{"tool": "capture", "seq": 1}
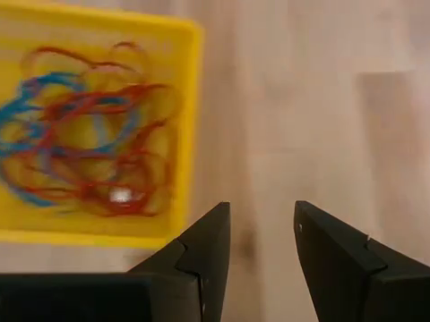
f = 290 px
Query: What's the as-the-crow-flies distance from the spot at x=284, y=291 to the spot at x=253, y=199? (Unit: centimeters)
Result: 6.4 centimeters
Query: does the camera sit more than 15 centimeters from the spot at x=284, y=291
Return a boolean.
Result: True
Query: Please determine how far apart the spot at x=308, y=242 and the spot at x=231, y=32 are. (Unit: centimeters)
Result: 17.7 centimeters
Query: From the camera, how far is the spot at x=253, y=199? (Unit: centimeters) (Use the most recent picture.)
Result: 19.5 centimeters
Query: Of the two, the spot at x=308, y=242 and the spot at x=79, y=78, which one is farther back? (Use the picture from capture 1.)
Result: The spot at x=79, y=78
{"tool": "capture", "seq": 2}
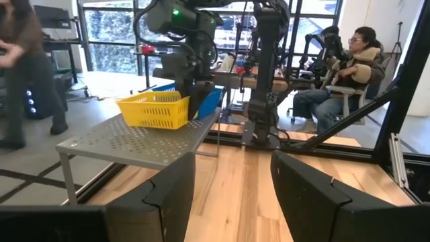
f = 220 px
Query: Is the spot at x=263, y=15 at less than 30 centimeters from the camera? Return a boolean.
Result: False
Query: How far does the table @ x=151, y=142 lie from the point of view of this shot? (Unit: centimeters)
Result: 39.7 centimeters
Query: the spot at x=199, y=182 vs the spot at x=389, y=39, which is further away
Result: The spot at x=389, y=39
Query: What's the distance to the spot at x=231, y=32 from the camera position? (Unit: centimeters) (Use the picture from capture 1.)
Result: 21.6 centimeters
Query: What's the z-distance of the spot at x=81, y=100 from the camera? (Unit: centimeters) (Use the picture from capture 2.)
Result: 388.6 centimeters
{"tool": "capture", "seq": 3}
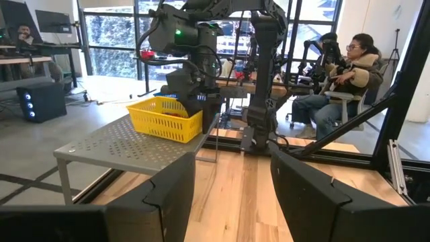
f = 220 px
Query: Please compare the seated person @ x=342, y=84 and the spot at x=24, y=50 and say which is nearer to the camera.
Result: The seated person @ x=342, y=84
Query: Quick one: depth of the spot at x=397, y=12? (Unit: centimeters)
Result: 335.8 centimeters
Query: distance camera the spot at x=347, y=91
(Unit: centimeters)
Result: 206.7 centimeters
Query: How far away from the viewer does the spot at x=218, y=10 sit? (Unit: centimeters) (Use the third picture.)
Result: 39.1 centimeters
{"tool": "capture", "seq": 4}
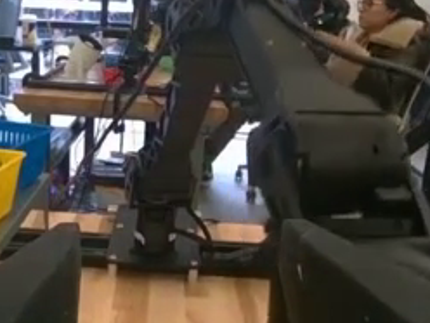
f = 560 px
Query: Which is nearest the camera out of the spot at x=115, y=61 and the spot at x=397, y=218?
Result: The spot at x=397, y=218
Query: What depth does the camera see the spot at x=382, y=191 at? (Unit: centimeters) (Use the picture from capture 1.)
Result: 20.2 centimeters
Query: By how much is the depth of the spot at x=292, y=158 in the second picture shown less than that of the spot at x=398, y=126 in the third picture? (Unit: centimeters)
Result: 50.8 centimeters
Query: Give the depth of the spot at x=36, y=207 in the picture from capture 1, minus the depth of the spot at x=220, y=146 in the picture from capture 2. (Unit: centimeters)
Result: -54.5 centimeters
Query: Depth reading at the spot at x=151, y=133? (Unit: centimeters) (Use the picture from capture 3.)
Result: 45.1 centimeters
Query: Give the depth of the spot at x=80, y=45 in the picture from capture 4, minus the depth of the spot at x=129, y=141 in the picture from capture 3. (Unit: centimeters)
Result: 177.9 centimeters
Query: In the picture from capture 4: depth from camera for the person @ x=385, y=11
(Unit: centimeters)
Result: 234.7 centimeters
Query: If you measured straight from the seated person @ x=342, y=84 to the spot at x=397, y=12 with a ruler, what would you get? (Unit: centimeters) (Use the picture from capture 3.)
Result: 248.6 centimeters
